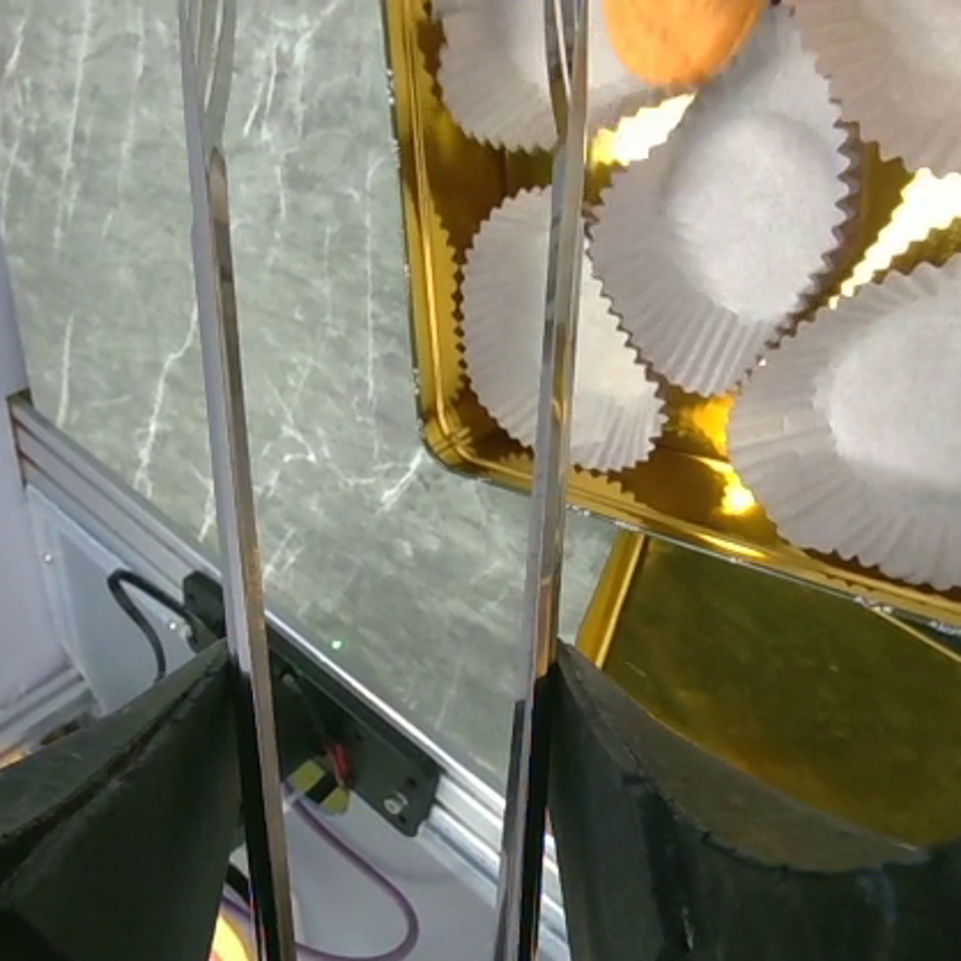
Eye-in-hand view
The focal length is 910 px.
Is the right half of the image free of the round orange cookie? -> no
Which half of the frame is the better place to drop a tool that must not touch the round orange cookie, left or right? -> left
